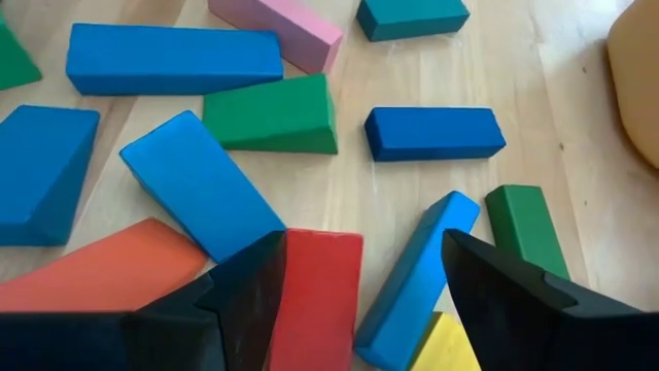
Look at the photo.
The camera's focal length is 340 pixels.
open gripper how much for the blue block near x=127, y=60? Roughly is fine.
~31 millimetres

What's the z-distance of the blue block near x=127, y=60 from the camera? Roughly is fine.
~143 millimetres

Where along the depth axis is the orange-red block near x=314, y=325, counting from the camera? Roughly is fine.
~116 millimetres

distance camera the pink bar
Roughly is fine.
~162 millimetres

